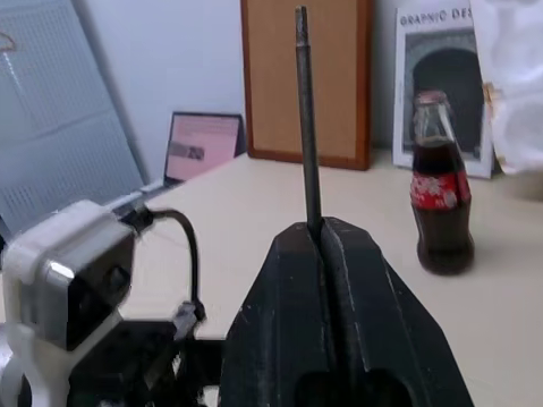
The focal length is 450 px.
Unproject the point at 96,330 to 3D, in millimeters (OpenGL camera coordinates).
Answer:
(-73, -53, -187)

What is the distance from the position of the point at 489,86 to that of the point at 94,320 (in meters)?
0.482

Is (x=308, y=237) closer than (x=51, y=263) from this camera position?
Yes

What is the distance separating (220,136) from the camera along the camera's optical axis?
108.6 cm

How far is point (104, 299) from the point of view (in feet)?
0.601

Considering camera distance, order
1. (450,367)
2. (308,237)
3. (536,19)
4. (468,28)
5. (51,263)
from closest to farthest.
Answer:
(450,367) → (308,237) → (51,263) → (536,19) → (468,28)

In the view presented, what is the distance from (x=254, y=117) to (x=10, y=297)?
2.413ft

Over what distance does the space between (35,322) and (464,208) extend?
1.184 feet

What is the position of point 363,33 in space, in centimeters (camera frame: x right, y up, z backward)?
(13.9, 25.8, -67.1)

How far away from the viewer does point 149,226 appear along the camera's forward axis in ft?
0.712

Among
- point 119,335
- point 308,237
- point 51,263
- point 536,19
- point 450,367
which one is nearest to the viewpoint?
point 450,367

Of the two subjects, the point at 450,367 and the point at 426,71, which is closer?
the point at 450,367

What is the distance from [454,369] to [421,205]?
14.65 inches

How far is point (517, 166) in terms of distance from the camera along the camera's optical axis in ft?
1.628

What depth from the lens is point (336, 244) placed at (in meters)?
0.082

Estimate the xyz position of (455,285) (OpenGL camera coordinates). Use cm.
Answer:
(17.6, -7.8, -42.9)

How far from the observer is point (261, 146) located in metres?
0.872

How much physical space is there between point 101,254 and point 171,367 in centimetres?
6.6

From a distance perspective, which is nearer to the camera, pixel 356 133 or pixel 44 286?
pixel 44 286

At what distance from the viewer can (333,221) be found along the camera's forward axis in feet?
0.302

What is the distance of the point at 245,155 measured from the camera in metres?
0.917

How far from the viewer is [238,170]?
2.777 ft

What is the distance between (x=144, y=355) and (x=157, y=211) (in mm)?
74
